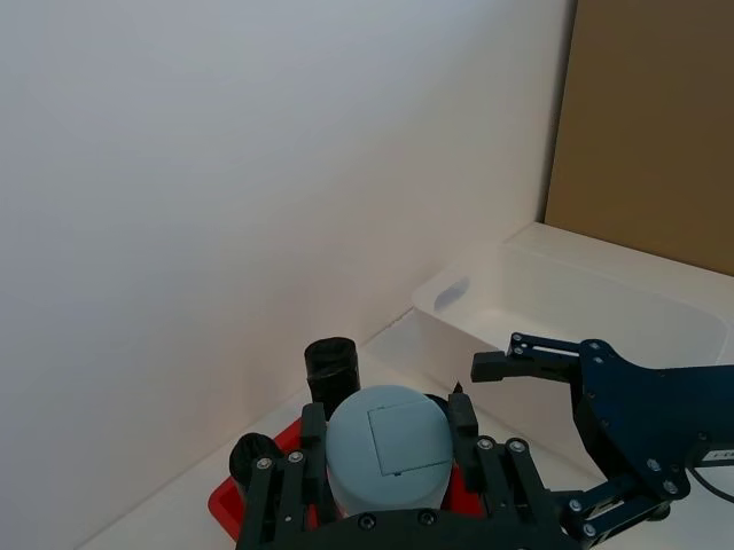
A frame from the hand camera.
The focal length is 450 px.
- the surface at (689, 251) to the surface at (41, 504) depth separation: 34.9 cm
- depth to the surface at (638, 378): 23.0 cm
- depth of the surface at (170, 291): 41.8 cm
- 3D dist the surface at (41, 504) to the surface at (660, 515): 47.1 cm
